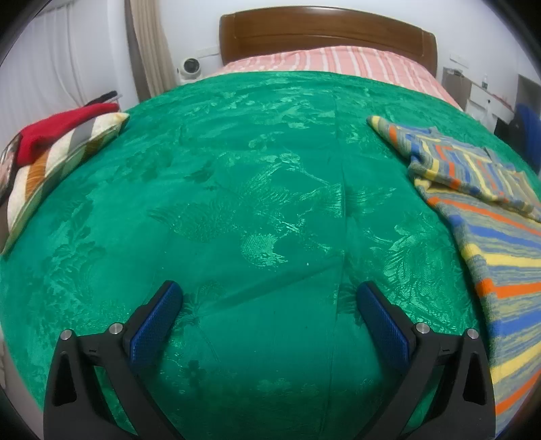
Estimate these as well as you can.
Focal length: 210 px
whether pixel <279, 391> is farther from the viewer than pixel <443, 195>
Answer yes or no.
no

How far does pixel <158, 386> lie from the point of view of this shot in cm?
6.1 centimetres

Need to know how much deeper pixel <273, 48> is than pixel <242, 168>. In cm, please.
105.9 centimetres

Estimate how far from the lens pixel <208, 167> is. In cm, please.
17.5 centimetres

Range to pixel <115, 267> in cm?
10.3 centimetres

